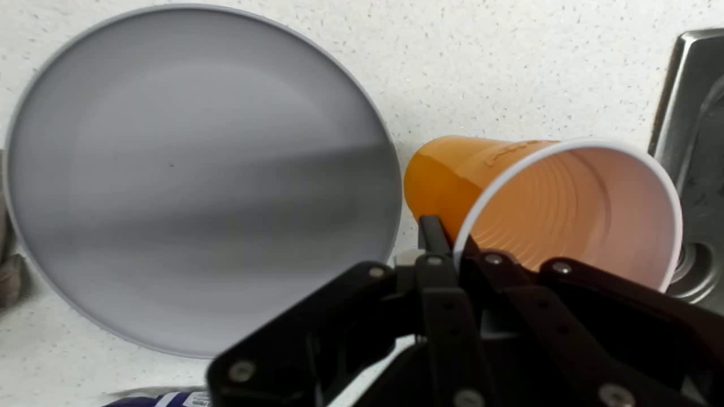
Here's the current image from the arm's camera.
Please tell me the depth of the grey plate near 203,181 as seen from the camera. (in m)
0.298 meters
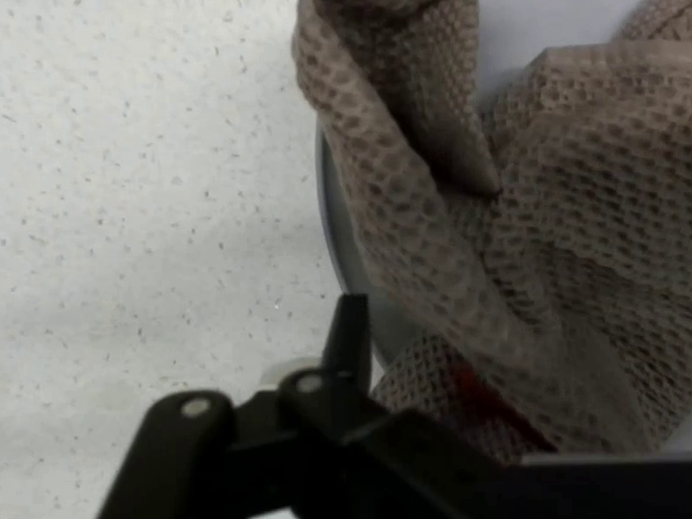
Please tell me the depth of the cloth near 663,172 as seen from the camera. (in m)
0.172 meters
